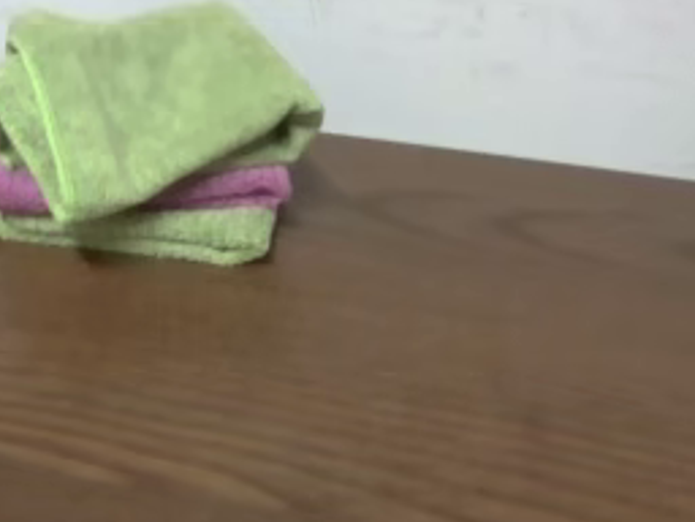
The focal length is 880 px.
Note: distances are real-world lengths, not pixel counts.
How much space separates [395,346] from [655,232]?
0.218 meters

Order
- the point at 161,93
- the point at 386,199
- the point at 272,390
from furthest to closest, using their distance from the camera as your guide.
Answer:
the point at 386,199 → the point at 161,93 → the point at 272,390

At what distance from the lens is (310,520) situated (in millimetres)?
321

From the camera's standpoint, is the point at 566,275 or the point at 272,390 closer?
the point at 272,390

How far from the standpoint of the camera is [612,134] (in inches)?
25.40

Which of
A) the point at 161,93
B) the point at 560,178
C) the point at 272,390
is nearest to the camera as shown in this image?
the point at 272,390

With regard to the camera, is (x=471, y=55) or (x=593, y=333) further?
(x=471, y=55)

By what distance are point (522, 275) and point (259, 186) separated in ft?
0.497

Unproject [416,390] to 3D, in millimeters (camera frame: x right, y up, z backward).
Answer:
(31, -58, -393)

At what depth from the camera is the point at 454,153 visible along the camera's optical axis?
2.053 ft

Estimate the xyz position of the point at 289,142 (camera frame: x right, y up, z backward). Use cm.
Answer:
(-3.2, 6.3, -48.2)

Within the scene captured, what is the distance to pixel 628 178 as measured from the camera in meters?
0.616

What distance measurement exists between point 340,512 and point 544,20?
40.9cm

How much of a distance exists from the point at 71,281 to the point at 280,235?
0.395 feet

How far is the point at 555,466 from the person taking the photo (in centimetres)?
35.9

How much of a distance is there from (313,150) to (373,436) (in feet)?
0.943

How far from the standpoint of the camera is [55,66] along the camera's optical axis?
427 millimetres

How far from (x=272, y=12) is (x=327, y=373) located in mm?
326

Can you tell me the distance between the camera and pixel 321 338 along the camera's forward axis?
42.0cm

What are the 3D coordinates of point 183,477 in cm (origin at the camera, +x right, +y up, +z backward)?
(-6.3, -8.3, -33.2)

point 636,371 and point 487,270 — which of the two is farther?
point 487,270

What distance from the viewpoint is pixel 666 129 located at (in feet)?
2.097

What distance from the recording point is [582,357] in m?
0.427
